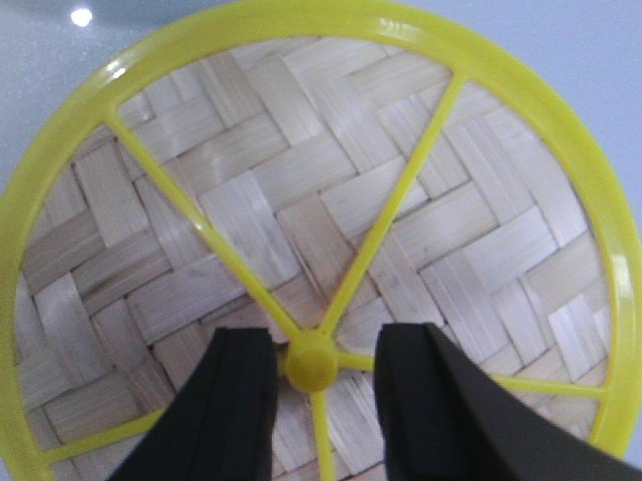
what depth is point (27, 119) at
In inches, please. Depth: 7.0 in.
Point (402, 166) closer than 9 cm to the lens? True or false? false
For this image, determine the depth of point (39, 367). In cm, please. Close to 15.6 cm.
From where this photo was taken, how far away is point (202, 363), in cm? Its depth is about 9.6 cm.
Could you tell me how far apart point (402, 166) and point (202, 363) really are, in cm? They're about 8.4 cm apart.
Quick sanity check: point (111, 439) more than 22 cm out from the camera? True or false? false
